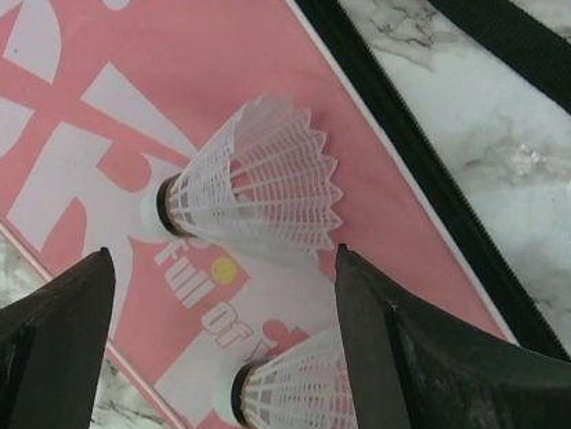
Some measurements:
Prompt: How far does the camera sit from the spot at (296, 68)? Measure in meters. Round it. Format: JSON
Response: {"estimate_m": 0.22}

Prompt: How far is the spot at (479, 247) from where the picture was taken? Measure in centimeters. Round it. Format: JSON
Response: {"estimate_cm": 21}

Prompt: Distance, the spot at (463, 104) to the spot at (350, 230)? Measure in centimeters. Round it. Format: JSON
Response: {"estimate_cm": 7}

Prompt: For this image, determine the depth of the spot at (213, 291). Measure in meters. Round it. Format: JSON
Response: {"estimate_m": 0.24}

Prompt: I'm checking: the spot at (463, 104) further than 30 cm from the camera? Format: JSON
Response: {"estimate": false}

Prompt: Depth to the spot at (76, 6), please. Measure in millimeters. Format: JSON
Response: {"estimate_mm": 246}

